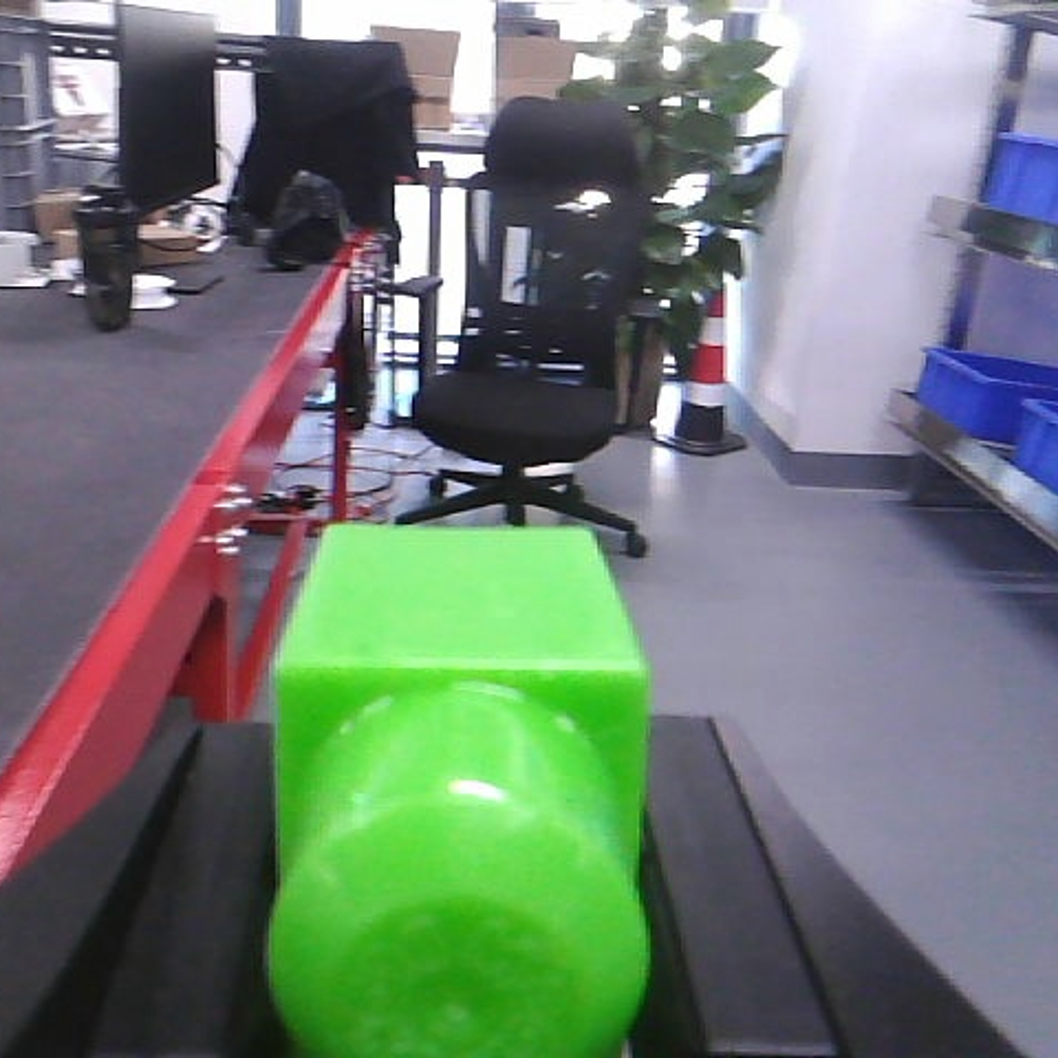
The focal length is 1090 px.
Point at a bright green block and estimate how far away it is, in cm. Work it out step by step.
Location: (463, 671)
Opposite edges: (278, 791), (642, 791)
Size in the image = 642 - 278 = 364 px
Real size: about 3.0 cm
Depth = focal length * real size / size in the image = 1090 * 3.0 / 364 = 9.0 cm
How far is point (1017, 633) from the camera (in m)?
2.312
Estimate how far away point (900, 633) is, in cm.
229.2
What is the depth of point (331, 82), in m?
2.333
